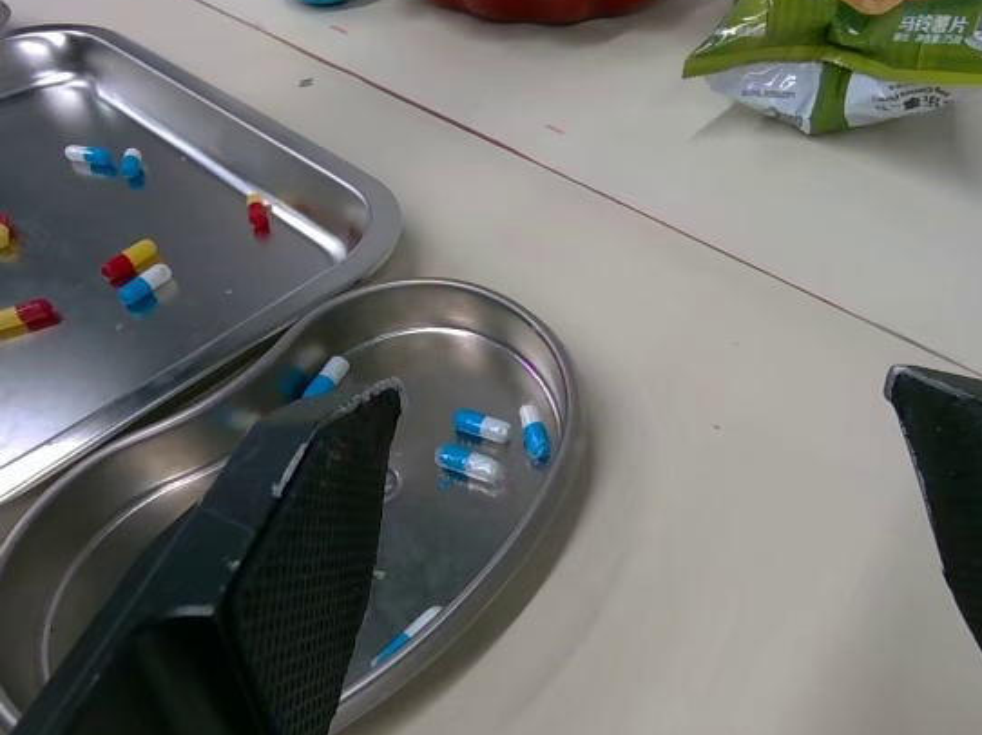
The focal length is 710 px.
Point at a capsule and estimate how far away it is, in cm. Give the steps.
Location: (147, 281)
Edge pixels: (122, 299), (169, 268)
Span in pixels = sqrt((169 - 122)**2 + (299 - 268)**2) = 56 px
Real span ~ 2.1 cm
Distance = focal length * real span / span in pixels = 710 * 2.1 / 56 = 26.6 cm
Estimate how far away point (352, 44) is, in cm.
43.7
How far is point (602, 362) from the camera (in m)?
0.26
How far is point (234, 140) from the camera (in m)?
0.34
